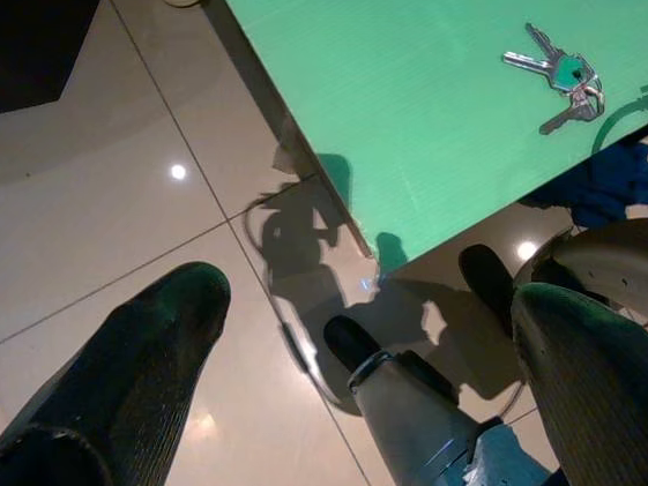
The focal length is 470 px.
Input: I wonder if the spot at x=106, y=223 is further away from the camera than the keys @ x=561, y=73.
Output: Yes.
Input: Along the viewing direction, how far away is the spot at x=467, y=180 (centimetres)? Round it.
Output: That's 27 cm.
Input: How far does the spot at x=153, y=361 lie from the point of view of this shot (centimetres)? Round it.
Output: It's roughly 7 cm from the lens.
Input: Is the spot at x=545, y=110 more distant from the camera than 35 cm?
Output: No.
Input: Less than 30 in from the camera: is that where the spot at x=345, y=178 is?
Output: Yes.
